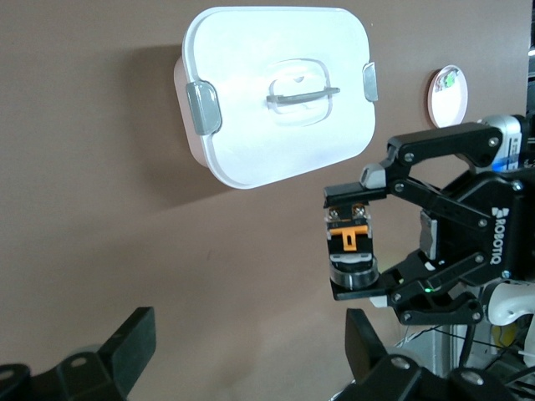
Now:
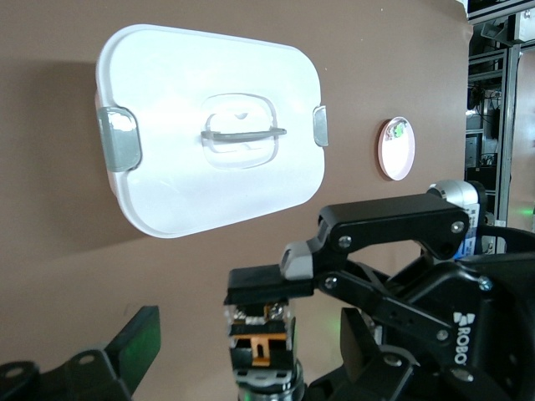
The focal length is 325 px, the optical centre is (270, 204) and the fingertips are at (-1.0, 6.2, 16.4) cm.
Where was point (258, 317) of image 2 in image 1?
[347, 216]
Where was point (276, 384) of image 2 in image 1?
[361, 262]
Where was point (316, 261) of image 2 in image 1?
[388, 174]
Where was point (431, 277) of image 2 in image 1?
[474, 183]
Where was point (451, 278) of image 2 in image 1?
[490, 182]
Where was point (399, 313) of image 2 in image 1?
[449, 207]
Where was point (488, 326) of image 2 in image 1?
[520, 216]
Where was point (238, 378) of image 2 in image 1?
[334, 259]
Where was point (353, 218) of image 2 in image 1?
[414, 140]
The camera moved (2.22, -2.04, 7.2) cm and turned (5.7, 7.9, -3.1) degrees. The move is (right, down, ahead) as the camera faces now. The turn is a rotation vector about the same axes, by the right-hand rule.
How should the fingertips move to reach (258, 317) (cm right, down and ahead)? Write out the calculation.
In image 1: (347, 216)
Lens distortion: small
With the camera's turn undone = (347, 216) rotated by (-5.7, -7.9, 3.1) degrees = (300, 251)
Shift in y = 251 − 317 = -66 px
Pixels from centre = 251 − 204 = 47 px
Depth = (focal length × move down − pixels from centre × move ahead) / shift = (325 × (-2.04) − 47 × 7.2) / (-66) = (-663 − 338.4) / (-66) = -1001.4 / (-66) = 15.2 cm
Right of the camera = (x − centre x) × depth / focal length = (258 − 270) × 15.2 / 325 = -0.6 cm
Down from the camera = (y − centre y) × depth / focal length = (317 − 204) × 15.2 / 325 = 5.3 cm
From the fingertips = (right, down, depth) − fingertips = (-0.6, 5.3, 15.2) − (-1.0, 6.2, 16.4) = (0.4, -0.9, -1.2) cm
Between the fingers? yes
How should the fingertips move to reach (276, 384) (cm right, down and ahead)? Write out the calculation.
In image 1: (361, 262)
Lens distortion: small
With the camera's turn undone = (361, 262) rotated by (-5.7, -7.9, 3.1) degrees = (312, 298)
Shift in y = 298 − 384 = -86 px
Pixels from centre = 298 − 204 = 94 px
Depth = (focal length × move down − pixels from centre × move ahead) / shift = (325 × (-2.04) − 94 × 7.2) / (-86) = (-663 − 676.8) / (-86) = -1339.8 / (-86) = 15.6 cm
Right of the camera ≈ 0.3 cm
Down from the camera ≈ 8.8 cm
From the fingertips = (right, down, depth) − fingertips = (0.3, 8.8, 15.6) − (-1.0, 6.2, 16.4) = (1.3, 2.6, -0.8) cm
Between the fingers? no
